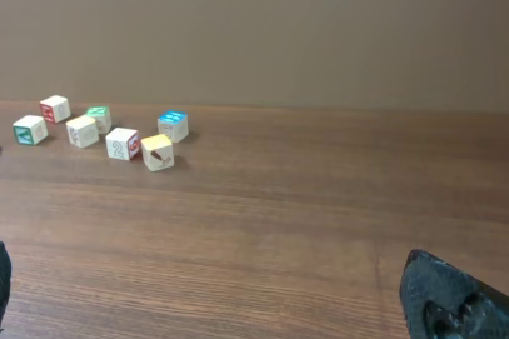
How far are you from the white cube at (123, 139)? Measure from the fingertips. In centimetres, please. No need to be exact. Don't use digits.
Forty-one centimetres.
